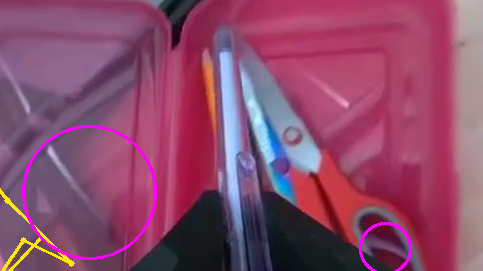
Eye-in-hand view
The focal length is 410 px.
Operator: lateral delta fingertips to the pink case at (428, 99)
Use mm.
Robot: 108 millimeters to the right
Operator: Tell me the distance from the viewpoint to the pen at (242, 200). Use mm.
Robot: 100 millimeters
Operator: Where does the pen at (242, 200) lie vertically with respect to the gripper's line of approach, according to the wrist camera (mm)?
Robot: 7 millimeters up
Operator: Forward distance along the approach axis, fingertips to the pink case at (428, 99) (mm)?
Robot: 113 millimeters
